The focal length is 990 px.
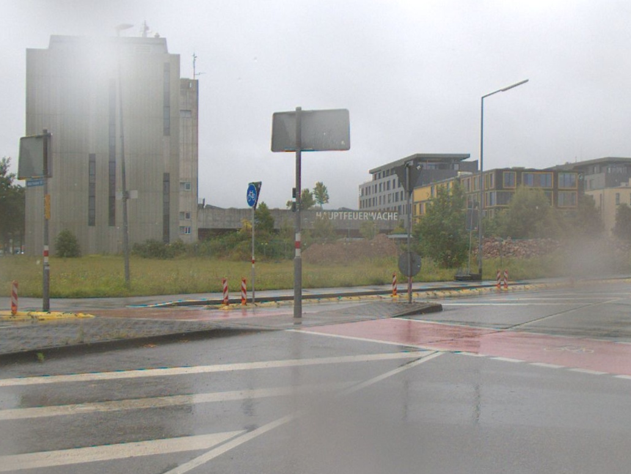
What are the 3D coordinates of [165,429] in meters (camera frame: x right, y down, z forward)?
(-1.29, 1.58, 8.52)

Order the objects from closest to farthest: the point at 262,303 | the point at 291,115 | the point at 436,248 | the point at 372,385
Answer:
the point at 372,385 → the point at 291,115 → the point at 262,303 → the point at 436,248

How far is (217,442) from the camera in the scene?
8068mm

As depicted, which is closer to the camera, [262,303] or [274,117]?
[274,117]

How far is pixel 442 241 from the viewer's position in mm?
58040

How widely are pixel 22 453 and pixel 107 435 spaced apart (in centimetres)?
93

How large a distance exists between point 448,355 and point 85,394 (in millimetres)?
6518

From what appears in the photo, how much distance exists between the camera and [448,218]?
59.0 meters

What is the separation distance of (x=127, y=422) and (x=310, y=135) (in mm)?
12600

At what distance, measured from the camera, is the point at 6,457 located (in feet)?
24.0

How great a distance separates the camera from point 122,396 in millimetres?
10536

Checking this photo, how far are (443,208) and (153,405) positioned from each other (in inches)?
1989

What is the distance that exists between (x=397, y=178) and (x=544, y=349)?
363 inches

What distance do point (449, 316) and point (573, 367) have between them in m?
9.01

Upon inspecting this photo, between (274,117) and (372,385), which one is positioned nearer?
(372,385)

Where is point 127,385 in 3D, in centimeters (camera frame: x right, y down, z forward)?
(-217, 163, 1146)

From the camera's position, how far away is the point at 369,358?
14351 mm

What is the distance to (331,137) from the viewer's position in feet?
67.4

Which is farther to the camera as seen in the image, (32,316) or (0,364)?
(32,316)

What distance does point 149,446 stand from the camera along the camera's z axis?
25.7ft

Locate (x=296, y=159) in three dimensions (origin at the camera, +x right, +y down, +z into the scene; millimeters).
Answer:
(-388, -1552, 20679)

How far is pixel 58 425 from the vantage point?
858 cm

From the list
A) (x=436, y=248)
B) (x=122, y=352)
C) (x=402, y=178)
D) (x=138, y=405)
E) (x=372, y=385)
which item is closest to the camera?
(x=138, y=405)
